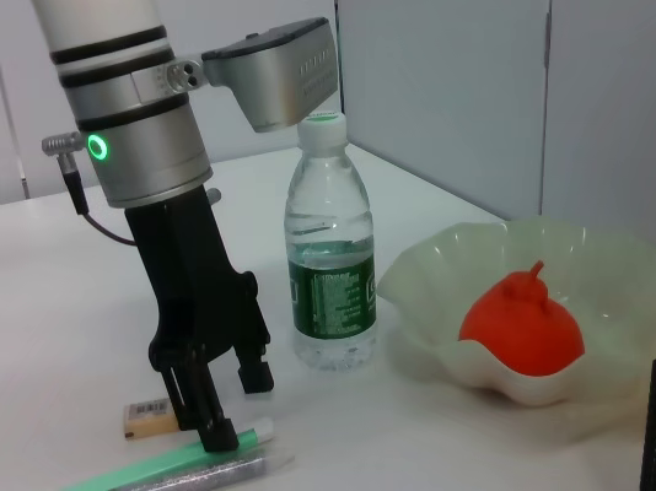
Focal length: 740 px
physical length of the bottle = 0.179 metres
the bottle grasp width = 0.059 metres
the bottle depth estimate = 0.488 metres
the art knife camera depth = 0.427 metres
